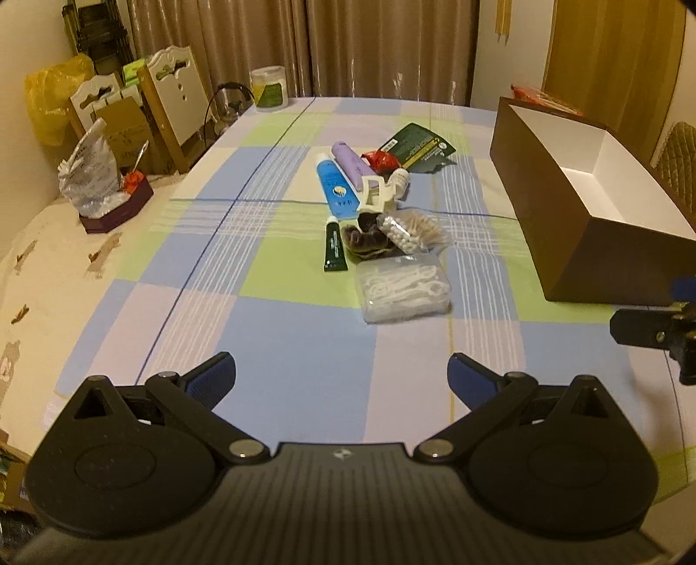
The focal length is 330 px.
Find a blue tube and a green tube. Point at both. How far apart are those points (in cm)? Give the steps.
Blue tube: at (342, 199), depth ≈ 43.4 cm
Green tube: at (334, 261), depth ≈ 35.8 cm
Difference in the image plane ≈ 9.0 cm
Depth difference = 43.4 - 35.8 = 7.6 cm
Straight-line distance = sqrt(difference in the image plane^2 + depth difference^2) = sqrt(9.0^2 + 7.6^2) = 11.8 cm
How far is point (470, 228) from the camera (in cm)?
39.5
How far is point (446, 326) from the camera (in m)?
0.302
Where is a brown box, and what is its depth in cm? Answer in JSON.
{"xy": [607, 236], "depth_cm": 23.1}
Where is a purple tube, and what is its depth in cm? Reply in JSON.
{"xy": [349, 161], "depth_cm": 48.4}
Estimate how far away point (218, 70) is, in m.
1.428
